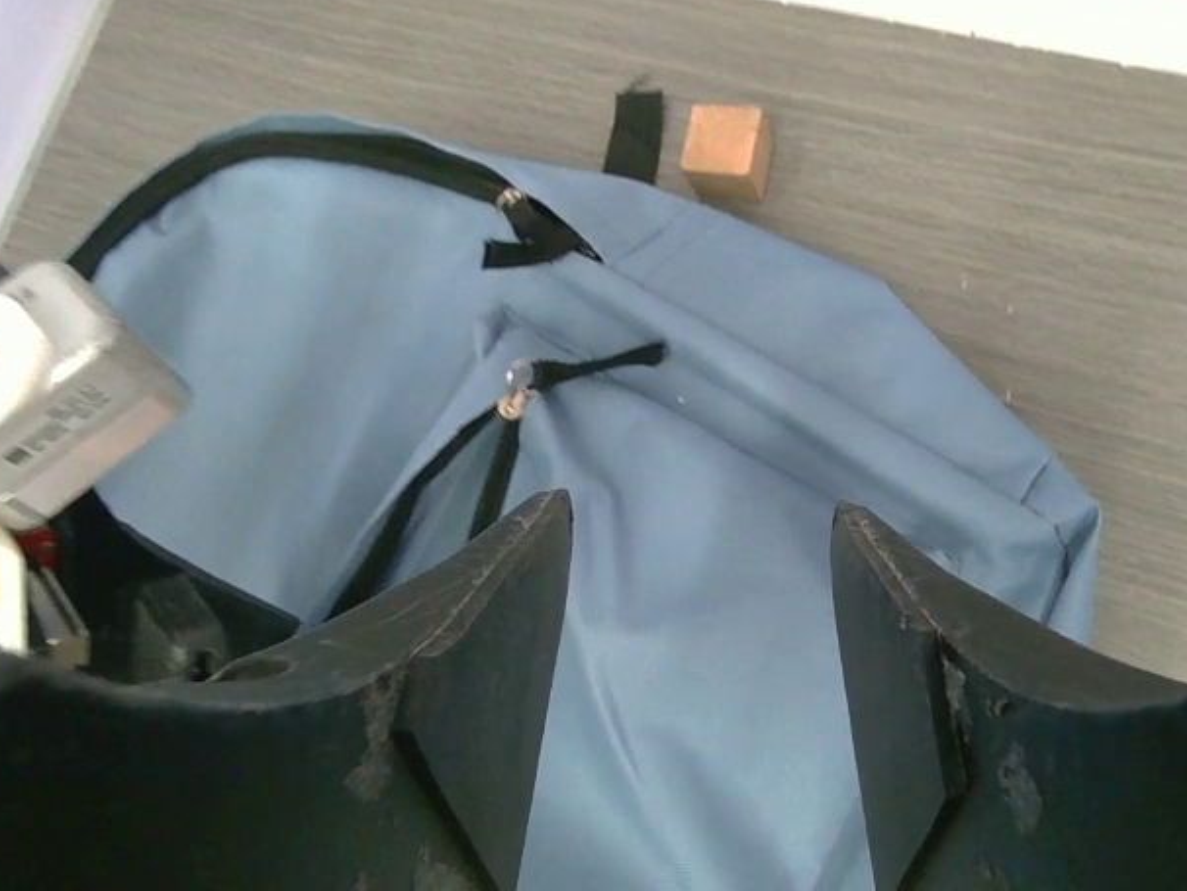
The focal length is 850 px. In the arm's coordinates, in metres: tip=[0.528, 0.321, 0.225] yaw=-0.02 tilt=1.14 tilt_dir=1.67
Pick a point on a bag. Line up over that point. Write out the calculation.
Bag: at (741, 461)
Spot straight below the gripper: (799, 568)
Gap right in the picture ≈ -0.019 m
Gap up in the picture ≈ 0.036 m
Picture right, in the arm's axes = (cos(yaw), sin(yaw)) = (cos(-0.02), sin(-0.02)) = (1.000, -0.020)
Picture up, in the arm's axes = (-sin(yaw), cos(yaw)) = (0.020, 1.000)
Move = gap right × picture right + gap up × picture up = -0.019 × (1.000, -0.020) + 0.036 × (0.020, 1.000) = (-0.018, 0.036) m
New position = tip + move = (0.528, 0.321) + (-0.018, 0.036) = (0.510, 0.357) m
Distance to move = √((-0.018)² + 0.036²) = 0.040 m
Lined up before moving (within 0.02 m)? 0.040 ≥ 0.02, so no
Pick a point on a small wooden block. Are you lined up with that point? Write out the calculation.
Small wooden block: at (729, 147)
Spot straight below the gripper: (799, 568)
Gap right in the picture ≈ -0.033 m
Gap up in the picture ≈ 0.175 m
Picture right, in the arm's axes = (cos(yaw), sin(yaw)) = (cos(-0.02), sin(-0.02)) = (1.000, -0.020)
Picture up, in the arm's axes = (-sin(yaw), cos(yaw)) = (0.020, 1.000)
Move = gap right × picture right + gap up × picture up = -0.033 × (1.000, -0.020) + 0.175 × (0.020, 1.000) = (-0.030, 0.176) m
New position = tip + move = (0.528, 0.321) + (-0.030, 0.176) = (0.498, 0.497) m
Distance to move = √((-0.030)² + 0.176²) = 0.179 m
Lined up (within 0.02 m)? 0.179 ≥ 0.02, so no
